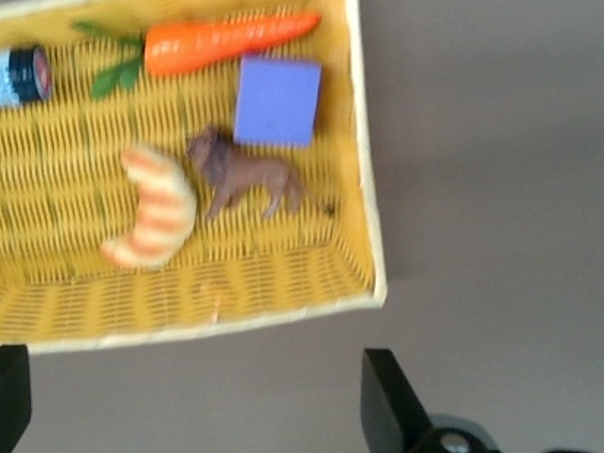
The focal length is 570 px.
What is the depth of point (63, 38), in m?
0.47
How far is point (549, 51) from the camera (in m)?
0.48
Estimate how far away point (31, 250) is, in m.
0.54
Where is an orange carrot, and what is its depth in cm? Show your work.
Pixel: (182, 47)
Endpoints: (145, 51), (292, 39)
Size in the image = √((292 - 145)² + (51 - 39)²) = 147 px
Physical size ≈ 11.7 cm
Distance = focal length × physical size / size in the image = 570 × 11.7 / 147 = 45.4 cm
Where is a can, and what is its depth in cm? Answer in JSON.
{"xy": [9, 76], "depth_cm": 43.9}
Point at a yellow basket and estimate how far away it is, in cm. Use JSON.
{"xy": [12, 196], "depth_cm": 52.2}
